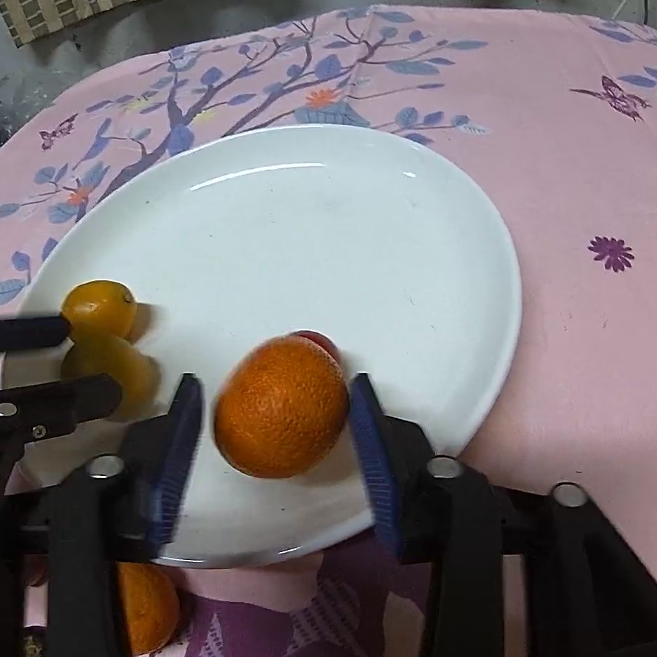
the plate at 346,233 → the small orange fruit at 284,401 length	0.136 m.
the small orange fruit at 284,401 - width	0.041 m.
camera-to-plate distance	0.229 m.
